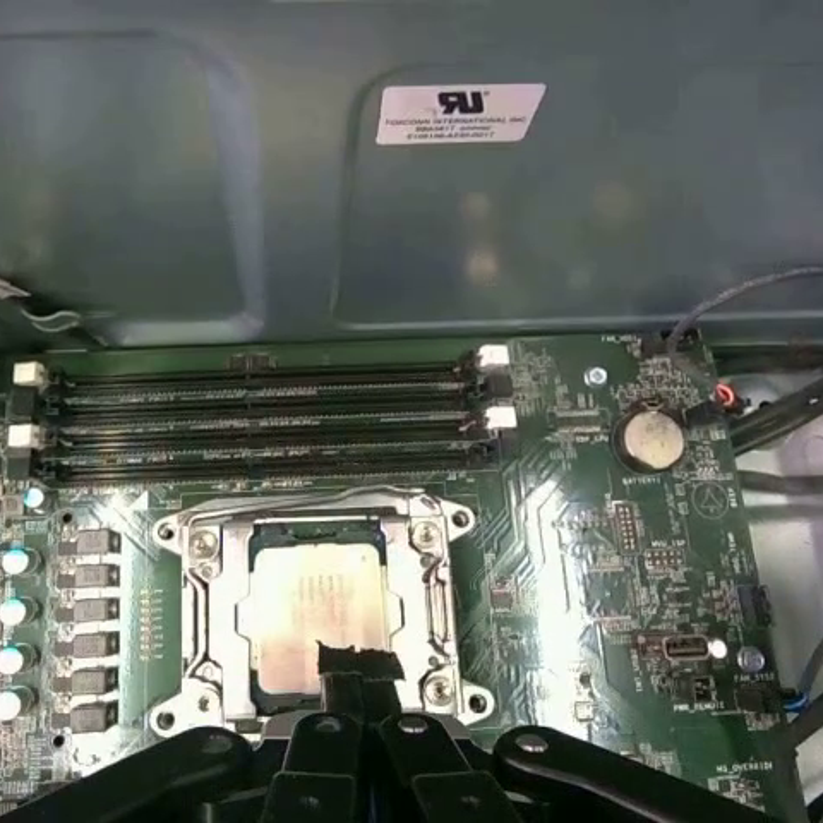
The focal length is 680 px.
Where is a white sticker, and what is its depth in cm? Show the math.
Location: (474, 112)
Edge pixels: (379, 116), (533, 112)
Size in pixels = sqrt((533 - 379)**2 + (116 - 112)**2) = 154 px
Actual size ~ 3.0 cm
Distance = focal length * actual size / size in pixels = 680 * 3.0 / 154 = 13.2 cm
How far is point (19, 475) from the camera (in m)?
0.20
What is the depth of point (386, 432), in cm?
22.6
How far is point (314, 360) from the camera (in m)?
0.23
